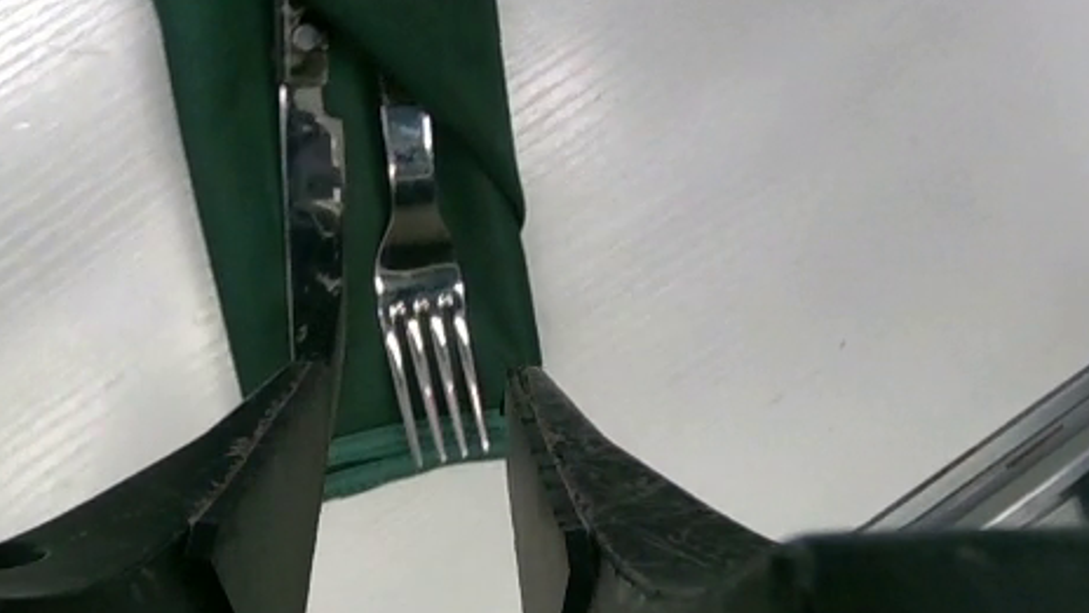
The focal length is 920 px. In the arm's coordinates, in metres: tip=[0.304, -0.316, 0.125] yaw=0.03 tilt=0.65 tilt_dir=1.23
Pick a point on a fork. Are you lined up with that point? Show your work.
Fork: pixel (421, 280)
Where the gripper would land, going straight down: (328, 240)
Offset right in the picture: about 0.025 m
Offset up in the picture: about -0.014 m
Picture right, in the arm's axes = (cos(yaw), sin(yaw)) = (cos(0.03), sin(0.03)) = (1.000, 0.030)
Picture up, in the arm's axes = (-sin(yaw), cos(yaw)) = (-0.030, 1.000)
Move = offset right * picture right + offset up * picture up = 0.025 * (1.000, 0.030) + (-0.014) * (-0.030, 1.000) = (0.025, -0.013) m
New position = tip + move = (0.304, -0.316) + (0.025, -0.013) = (0.329, -0.329) m
Distance to move = sqrt(0.025^2 + (-0.013)^2) = 0.028 m
Lined up (within 0.02 m)? 0.028 >= 0.02, so no
